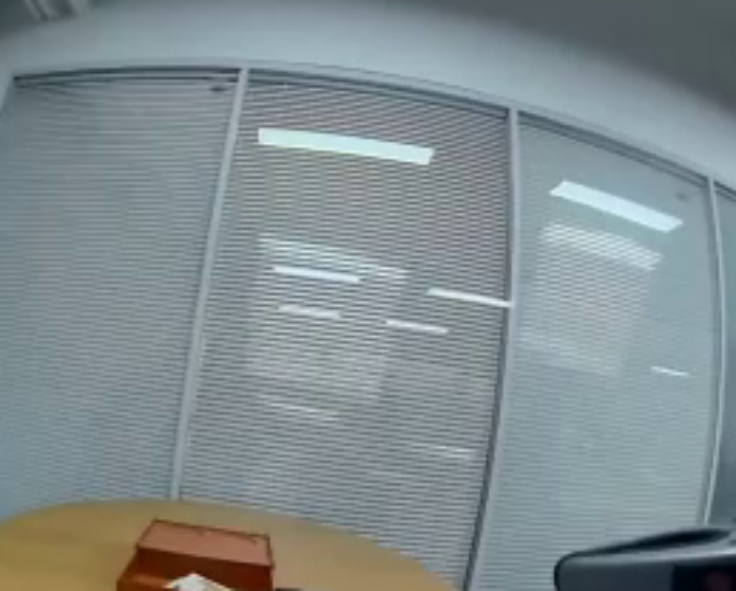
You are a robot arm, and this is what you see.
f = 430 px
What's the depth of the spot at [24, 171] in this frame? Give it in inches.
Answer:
Approximately 59.0 in.
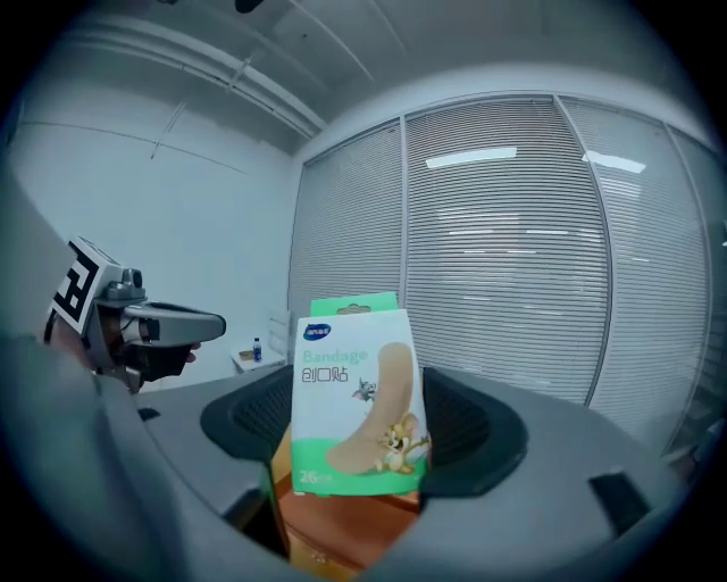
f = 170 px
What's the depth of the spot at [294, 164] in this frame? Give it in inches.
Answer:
Approximately 67.1 in.
